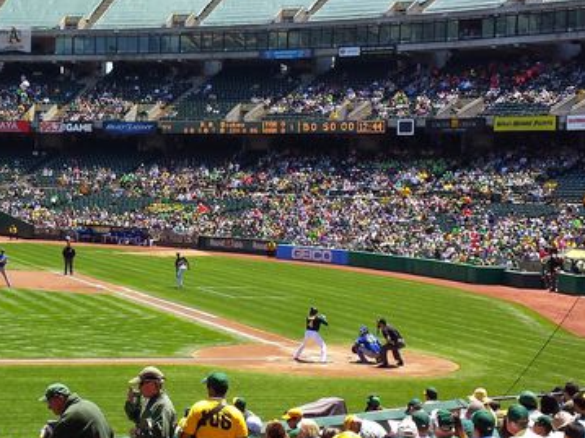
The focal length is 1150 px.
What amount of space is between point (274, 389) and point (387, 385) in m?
2.90

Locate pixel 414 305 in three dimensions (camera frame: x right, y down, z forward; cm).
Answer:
(433, 312, 4325)

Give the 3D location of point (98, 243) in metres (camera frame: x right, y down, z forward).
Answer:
(-11.34, 1.46, 67.04)

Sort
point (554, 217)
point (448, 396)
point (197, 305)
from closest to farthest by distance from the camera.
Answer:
1. point (448, 396)
2. point (197, 305)
3. point (554, 217)

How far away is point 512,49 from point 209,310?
41.8 meters

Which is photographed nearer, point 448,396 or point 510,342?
point 448,396

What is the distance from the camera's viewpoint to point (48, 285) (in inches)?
1702

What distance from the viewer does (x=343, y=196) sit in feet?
223

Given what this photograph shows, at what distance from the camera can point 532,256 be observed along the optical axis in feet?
173

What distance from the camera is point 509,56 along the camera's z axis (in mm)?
75034

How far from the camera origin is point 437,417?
1375 cm

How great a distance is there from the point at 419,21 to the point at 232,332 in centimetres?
4546

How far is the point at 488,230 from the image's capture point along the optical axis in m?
58.7

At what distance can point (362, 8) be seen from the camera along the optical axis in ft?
259

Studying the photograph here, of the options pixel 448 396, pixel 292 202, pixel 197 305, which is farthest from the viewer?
pixel 292 202

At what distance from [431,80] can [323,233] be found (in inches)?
637

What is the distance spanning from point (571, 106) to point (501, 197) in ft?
21.7

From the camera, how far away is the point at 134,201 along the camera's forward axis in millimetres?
72604

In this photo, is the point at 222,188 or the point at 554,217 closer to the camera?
the point at 554,217

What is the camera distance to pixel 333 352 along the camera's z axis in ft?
102

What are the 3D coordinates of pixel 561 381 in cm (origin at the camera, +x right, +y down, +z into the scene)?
(609, 375, 2813)

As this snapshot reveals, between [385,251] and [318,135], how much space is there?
19.0 m

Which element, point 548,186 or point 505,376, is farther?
point 548,186
